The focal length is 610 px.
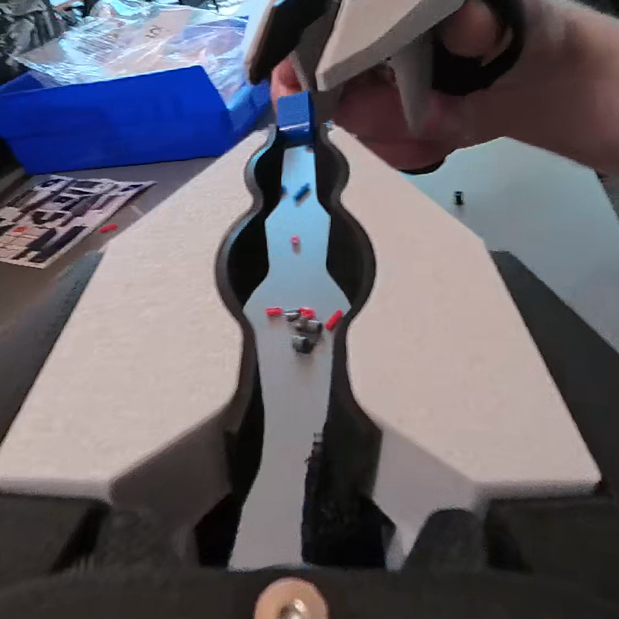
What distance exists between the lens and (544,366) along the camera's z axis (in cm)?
7.9

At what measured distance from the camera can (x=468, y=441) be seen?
7.1cm

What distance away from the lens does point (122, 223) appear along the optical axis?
54.3cm

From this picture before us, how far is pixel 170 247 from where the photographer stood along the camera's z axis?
0.095 meters

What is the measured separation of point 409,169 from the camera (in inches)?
10.73

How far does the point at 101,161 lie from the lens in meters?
0.661

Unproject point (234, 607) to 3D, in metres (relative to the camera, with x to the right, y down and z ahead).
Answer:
(-0.006, 0.023, 0.056)

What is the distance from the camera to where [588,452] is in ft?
0.232

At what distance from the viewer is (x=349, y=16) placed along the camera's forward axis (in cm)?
14.9

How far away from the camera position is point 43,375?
3.02 inches
